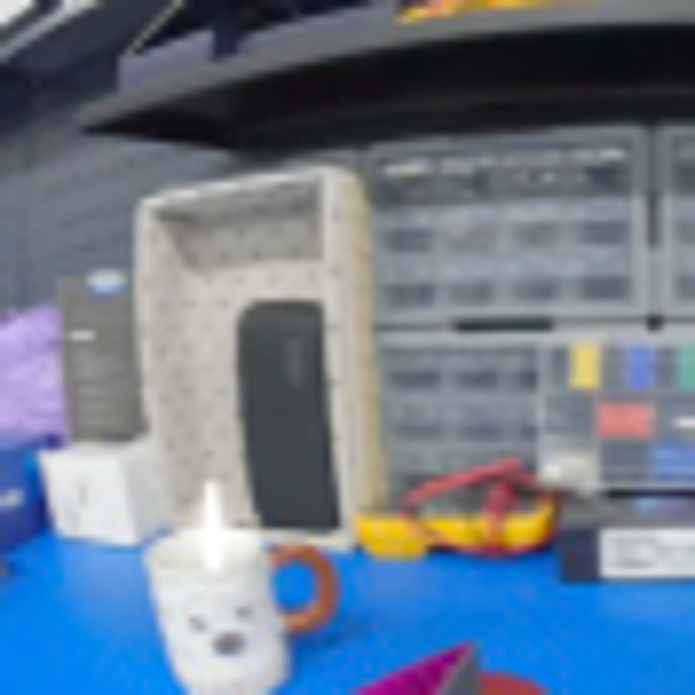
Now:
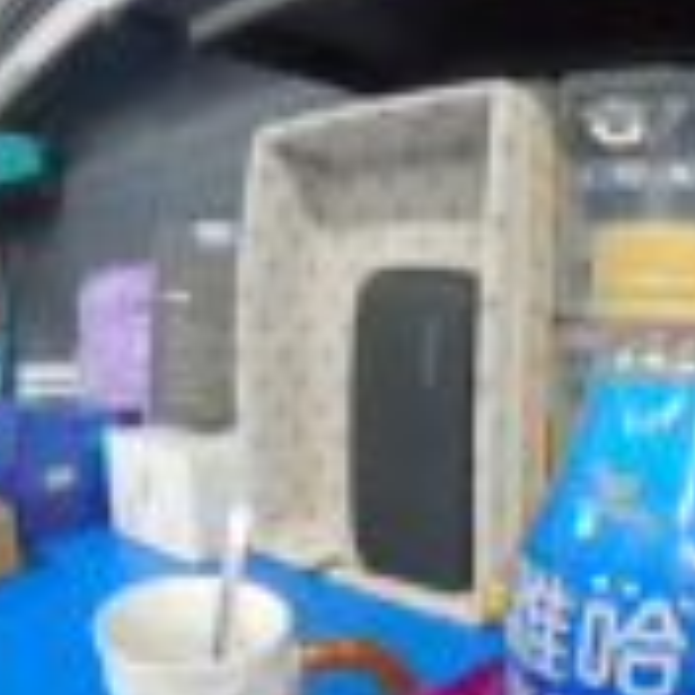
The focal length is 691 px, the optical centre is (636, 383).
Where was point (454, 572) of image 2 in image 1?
[326, 517]
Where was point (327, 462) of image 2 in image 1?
[216, 452]
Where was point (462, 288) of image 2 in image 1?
[312, 315]
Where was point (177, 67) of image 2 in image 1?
[31, 114]
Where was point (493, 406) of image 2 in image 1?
[343, 396]
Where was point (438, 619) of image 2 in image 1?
[322, 552]
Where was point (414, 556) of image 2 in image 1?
[298, 510]
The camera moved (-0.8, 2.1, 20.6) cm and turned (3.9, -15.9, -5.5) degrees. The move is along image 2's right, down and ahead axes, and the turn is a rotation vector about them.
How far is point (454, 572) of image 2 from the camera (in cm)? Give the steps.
Match in image 1: (326, 517)
Lens distortion: too large to triangulate
Depth by eye ≈ 43.6 cm
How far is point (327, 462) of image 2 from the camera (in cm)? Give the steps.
Match in image 1: (216, 452)
Lens distortion: too large to triangulate
Depth by eye ≈ 56.2 cm
